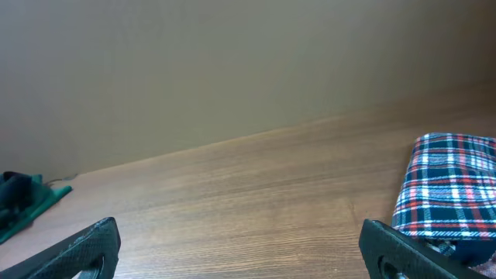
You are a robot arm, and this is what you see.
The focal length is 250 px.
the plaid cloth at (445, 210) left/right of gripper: right
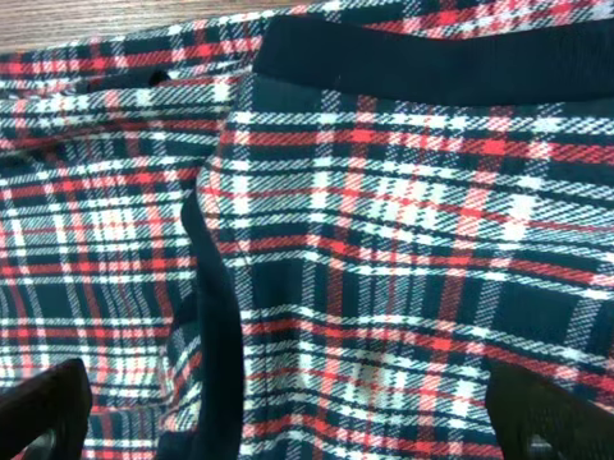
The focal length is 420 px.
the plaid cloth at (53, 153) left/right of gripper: left
